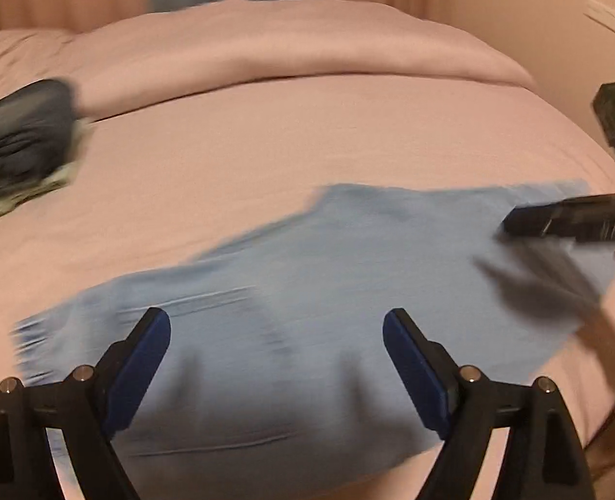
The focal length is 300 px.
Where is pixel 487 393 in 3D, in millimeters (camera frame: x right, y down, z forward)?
(50, 40, 65)

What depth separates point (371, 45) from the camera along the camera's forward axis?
45.9cm

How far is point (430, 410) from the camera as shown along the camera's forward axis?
0.07m

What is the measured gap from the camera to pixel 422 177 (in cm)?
28.8

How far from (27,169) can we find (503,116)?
72.9 cm

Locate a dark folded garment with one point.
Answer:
(22,142)

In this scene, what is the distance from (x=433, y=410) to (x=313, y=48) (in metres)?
0.52

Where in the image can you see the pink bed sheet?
(255,147)

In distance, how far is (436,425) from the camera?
0.227ft

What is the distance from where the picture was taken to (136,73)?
1.075 feet

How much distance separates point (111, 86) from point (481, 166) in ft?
1.68

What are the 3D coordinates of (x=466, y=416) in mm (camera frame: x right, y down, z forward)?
(40, 41, 59)

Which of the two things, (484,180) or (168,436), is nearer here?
(168,436)

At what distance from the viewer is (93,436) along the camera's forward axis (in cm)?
4.4

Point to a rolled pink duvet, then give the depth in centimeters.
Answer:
(280,45), 39.6 centimeters

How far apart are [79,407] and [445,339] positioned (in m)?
0.18

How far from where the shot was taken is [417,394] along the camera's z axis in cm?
8.3

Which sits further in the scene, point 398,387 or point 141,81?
point 141,81

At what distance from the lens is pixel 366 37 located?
18.07 inches
